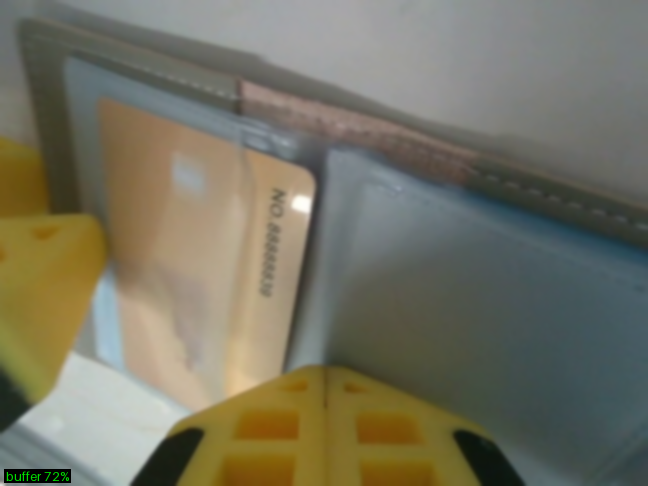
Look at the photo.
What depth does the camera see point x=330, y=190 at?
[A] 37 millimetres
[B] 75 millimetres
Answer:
B
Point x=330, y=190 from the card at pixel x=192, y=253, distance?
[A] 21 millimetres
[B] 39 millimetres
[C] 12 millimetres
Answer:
B
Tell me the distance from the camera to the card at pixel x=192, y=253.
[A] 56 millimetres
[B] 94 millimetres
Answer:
B
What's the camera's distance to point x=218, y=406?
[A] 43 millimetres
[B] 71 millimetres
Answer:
B
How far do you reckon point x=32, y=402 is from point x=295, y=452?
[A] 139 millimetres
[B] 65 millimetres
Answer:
B
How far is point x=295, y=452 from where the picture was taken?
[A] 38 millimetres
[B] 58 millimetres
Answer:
B
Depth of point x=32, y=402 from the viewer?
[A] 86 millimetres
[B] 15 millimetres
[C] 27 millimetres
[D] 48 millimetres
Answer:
A
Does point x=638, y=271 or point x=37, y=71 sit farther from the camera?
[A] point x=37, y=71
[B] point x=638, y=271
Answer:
A
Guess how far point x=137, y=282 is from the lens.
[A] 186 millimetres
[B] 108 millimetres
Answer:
B
